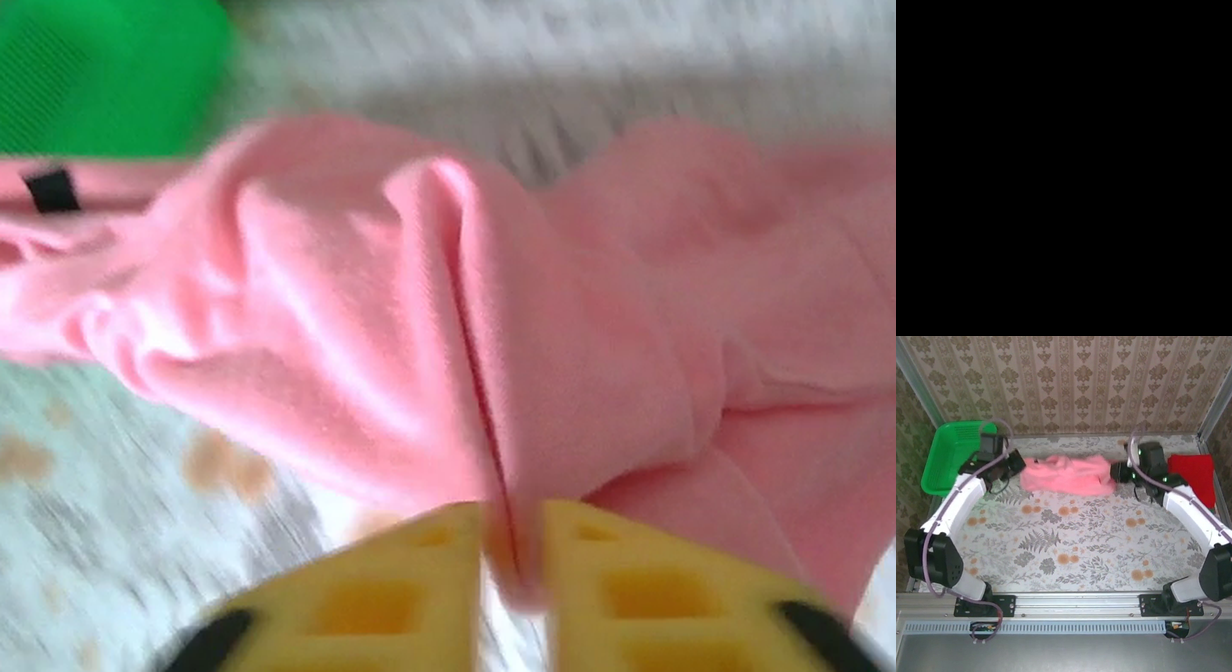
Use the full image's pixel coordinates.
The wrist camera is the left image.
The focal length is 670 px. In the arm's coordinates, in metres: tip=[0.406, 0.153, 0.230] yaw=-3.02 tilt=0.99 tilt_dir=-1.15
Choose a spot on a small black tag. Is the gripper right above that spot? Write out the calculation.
Small black tag: at (50, 186)
Where the gripper would land: (732, 588)
Gap right in the picture ≈ -0.217 m
Gap up in the picture ≈ 0.150 m
Picture right, in the arm's axes = (cos(yaw), sin(yaw)) = (cos(-3.02), sin(-3.02)) = (-0.993, -0.121)
Picture up, in the arm's axes = (-sin(yaw), cos(yaw)) = (0.121, -0.993)
Move = gap right × picture right + gap up × picture up = -0.217 × (-0.993, -0.121) + 0.150 × (0.121, -0.993) = (0.234, -0.123) m
Target = tip + move = (0.406, 0.153) + (0.234, -0.123) = (0.640, 0.030) m
Length of the move = √(0.234² + (-0.123)²) = 0.264 m
Lined up (within 0.02 m)? 0.264 ≥ 0.02, so no
